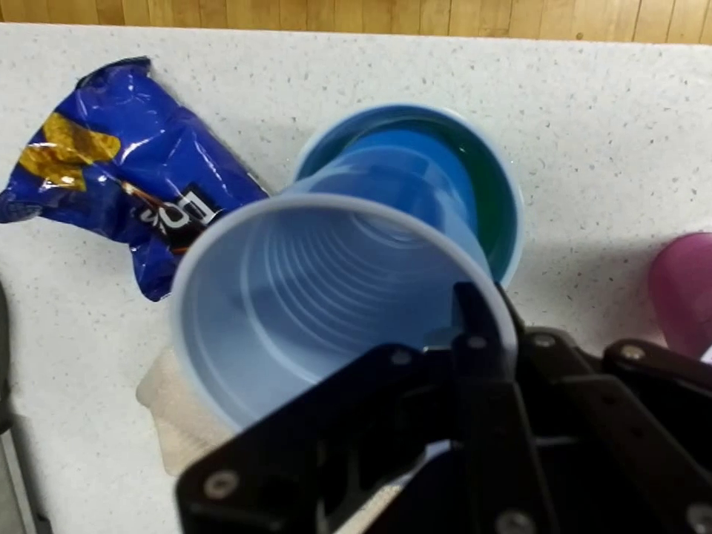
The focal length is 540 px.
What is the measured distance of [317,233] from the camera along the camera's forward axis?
0.209m

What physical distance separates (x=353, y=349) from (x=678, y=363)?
0.360ft

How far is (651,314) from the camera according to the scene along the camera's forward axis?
0.316 m

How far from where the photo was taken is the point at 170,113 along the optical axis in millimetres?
301

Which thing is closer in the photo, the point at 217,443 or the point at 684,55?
the point at 684,55

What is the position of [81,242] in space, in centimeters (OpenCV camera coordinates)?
(-18.5, -1.6, 37.6)

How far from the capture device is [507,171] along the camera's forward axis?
0.960 feet

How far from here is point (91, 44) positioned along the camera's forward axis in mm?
322

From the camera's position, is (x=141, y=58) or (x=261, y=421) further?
(x=141, y=58)

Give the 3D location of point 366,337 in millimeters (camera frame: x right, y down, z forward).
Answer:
(4, 26, 200)

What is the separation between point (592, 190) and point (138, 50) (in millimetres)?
269

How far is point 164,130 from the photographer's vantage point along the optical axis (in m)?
0.298

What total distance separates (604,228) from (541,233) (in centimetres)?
3.4

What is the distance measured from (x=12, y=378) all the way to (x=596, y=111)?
1.500 feet

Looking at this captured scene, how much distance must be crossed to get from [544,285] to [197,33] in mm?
247

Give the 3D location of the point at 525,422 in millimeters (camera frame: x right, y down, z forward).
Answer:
(29, 26, 91)

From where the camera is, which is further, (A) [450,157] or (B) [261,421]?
(A) [450,157]

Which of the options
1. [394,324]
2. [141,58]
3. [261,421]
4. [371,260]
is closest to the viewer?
[261,421]

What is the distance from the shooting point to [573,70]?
274 mm

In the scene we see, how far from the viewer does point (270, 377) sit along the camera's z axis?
0.591ft

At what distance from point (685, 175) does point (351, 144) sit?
180 mm

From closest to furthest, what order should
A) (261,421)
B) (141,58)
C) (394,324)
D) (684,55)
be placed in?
(261,421) < (394,324) < (684,55) < (141,58)

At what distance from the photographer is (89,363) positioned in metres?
0.417
